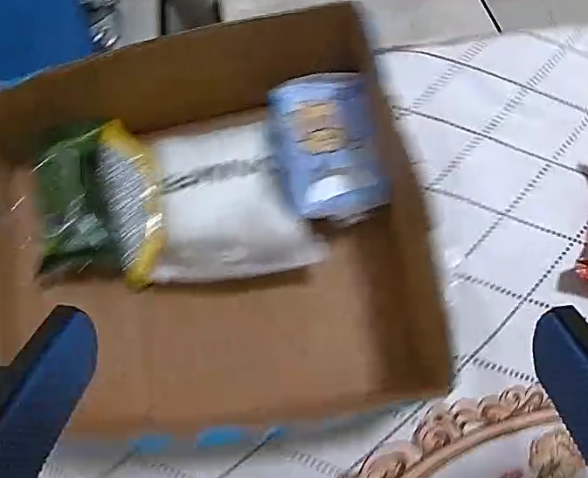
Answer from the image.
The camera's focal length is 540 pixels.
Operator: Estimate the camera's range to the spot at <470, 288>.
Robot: 37.0 centimeters
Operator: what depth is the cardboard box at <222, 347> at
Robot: 37.5 centimeters
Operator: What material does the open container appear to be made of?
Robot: Brown cardboard
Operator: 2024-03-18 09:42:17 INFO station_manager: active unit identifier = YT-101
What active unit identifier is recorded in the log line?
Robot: The recorded active unit identifier is YT-101.
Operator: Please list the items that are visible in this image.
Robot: The image shows an open box holding several packaged goods, a patterned white cloth, part of a red object, and two dark blue gripper fingers.
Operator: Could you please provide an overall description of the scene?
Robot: An open brown box rests on a white cloth patterned with crossing lines and an ornate printed design. Inside it are a dark green package, a package with yellow edges, a white package and a blue package, all somewhat blurred. Two dark blue gripper fingers extend into view from the lower left and lower right.
